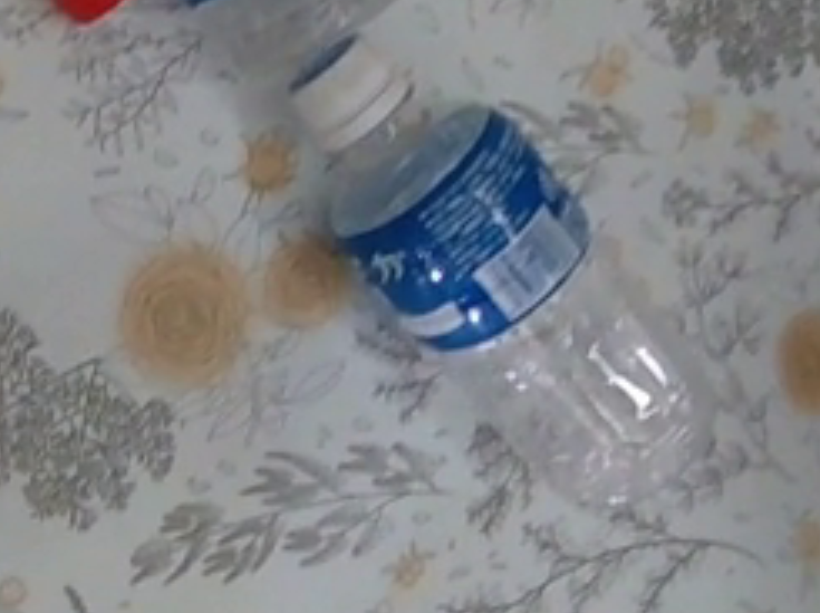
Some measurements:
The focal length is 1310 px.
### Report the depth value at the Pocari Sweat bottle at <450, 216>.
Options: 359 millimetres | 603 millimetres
359 millimetres

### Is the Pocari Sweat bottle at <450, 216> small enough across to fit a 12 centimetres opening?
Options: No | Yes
Yes

